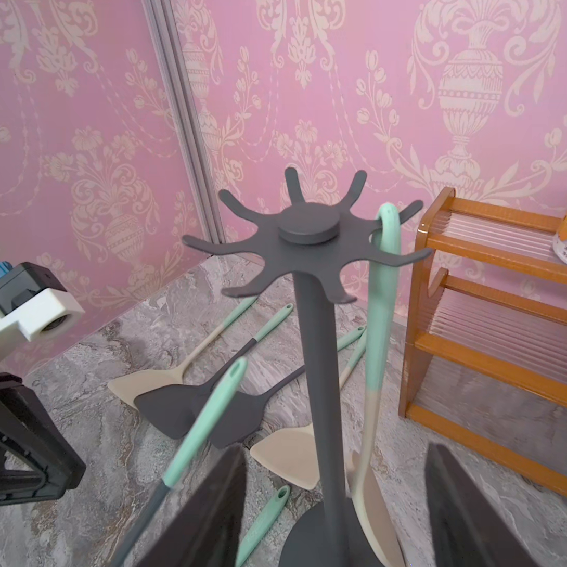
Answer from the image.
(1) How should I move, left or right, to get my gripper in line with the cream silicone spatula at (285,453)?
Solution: left
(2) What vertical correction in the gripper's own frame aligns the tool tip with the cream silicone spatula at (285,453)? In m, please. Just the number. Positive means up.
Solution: -0.316
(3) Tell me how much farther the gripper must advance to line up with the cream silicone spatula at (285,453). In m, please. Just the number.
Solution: 0.242
